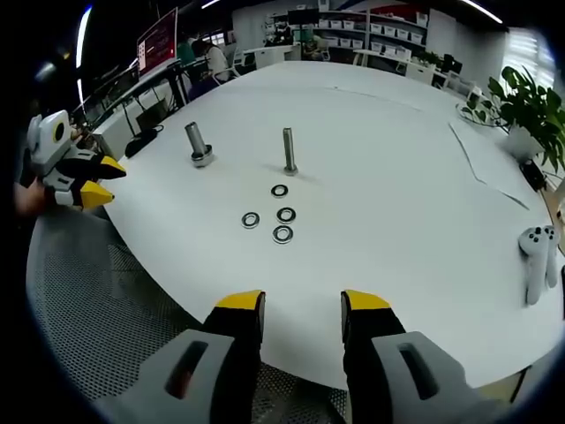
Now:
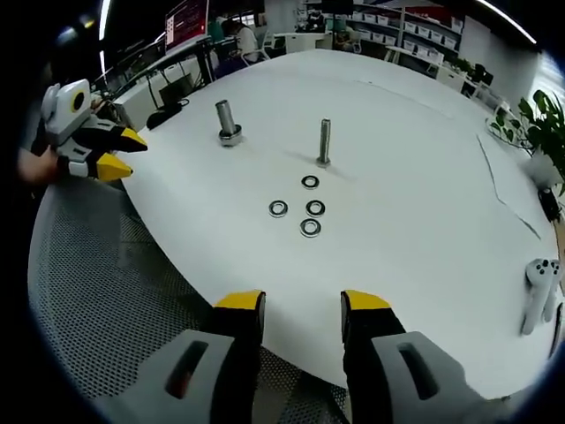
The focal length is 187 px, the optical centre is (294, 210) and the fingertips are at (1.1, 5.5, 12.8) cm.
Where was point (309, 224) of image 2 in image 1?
[282, 231]
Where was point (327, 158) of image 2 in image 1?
[293, 166]
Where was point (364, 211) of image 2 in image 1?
[335, 212]
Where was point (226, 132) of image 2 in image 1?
[198, 153]
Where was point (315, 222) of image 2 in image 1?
[287, 228]
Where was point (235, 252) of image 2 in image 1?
[213, 266]
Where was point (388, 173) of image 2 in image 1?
[358, 172]
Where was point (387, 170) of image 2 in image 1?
[357, 169]
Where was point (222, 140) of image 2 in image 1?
[194, 162]
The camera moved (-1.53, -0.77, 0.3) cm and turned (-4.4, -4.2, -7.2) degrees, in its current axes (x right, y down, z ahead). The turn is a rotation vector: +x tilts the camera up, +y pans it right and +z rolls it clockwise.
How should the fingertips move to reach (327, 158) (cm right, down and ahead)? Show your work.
Same point in image 1: (293, 166)
Lens distortion: small
Without the rotation = (293, 166) rotated by (4.4, 4.2, 7.2) degrees = (313, 151)
Parallax in x = 313 − 327 = -14 px
Pixels from centre = 313 − 294 = 19 px
Depth = (focal length × move right − pixels from centre × move ahead) ÷ parallax = (187 × (-1.53) − 19 × 0.3) ÷ (-14) = (-286.11 − 5.7) ÷ (-14) = -291.81 ÷ (-14) = 20.8 cm
Right of the camera ≈ 3.7 cm
Down from the camera ≈ -6.0 cm
From the fingertips = (right, down, depth) − fingertips = (3.7, -6.0, 20.8) − (1.1, 5.5, 12.8) = (2.6, -11.5, 8.0) cm
Is that point where the fingertips would close? no
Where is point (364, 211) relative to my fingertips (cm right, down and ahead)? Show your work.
Same point in image 1: (335, 212)
Lens distortion: too large to triangulate
Estimated depth ≈ 18.1 cm
Right of the camera ≈ 7.0 cm
Down from the camera ≈ 0.1 cm
From the fingertips = (right, down, depth) − fingertips = (7.0, 0.1, 18.1) − (1.1, 5.5, 12.8) = (5.9, -5.4, 5.3) cm
Is that point where the fingertips would close? no
